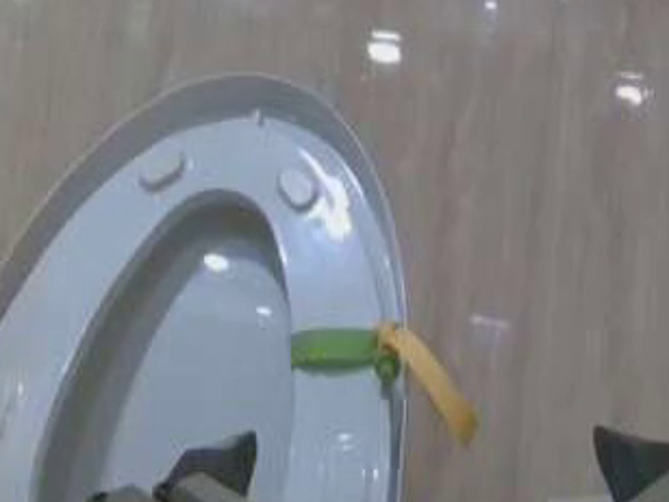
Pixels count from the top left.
Question: How far away does the spot at 166,64 sit from the point where this was shot (cm)? Roughly is fine.
Answer: About 93 cm.

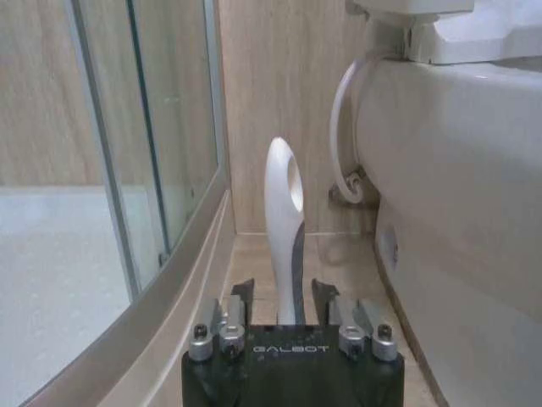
Question: How far away does the spot at 416,71 sit from the point where this was shot (cm)? Roughly is fine.
Answer: About 41 cm.

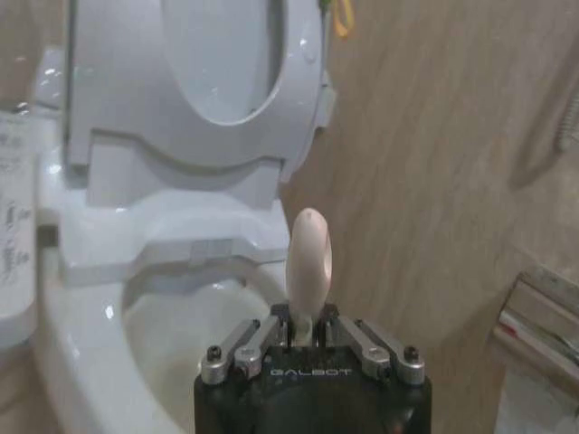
Question: How far away does the lid at pixel 109,81 sit from the point where this was shot (cm)? Roughly is fine.
Answer: About 34 cm.

